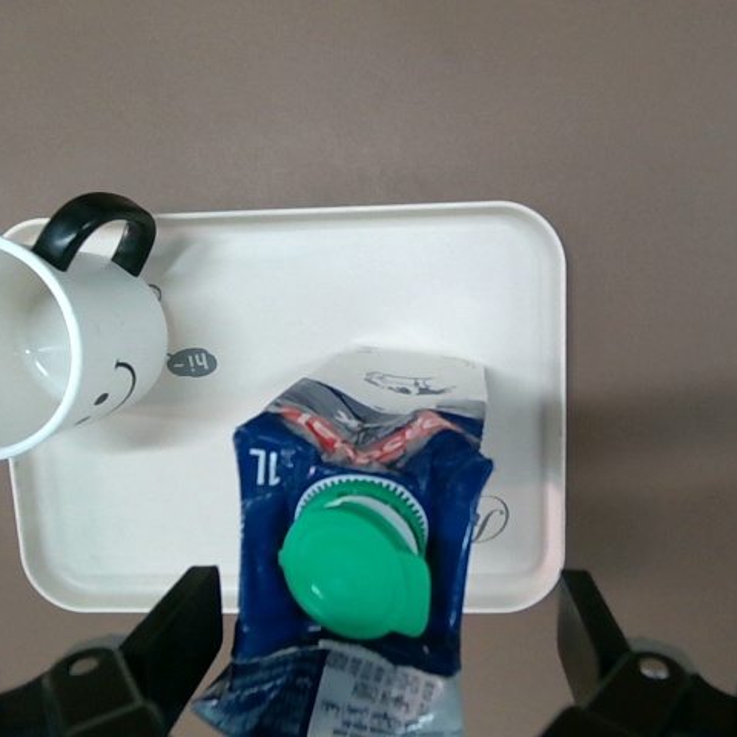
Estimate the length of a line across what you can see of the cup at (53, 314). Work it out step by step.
Actual size: about 9.2 cm
Edges: (53, 215), (53, 432)
Apparent size = 432 - 215 = 217 px
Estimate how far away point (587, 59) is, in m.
0.300
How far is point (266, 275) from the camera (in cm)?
32.0
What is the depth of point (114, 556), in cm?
34.4
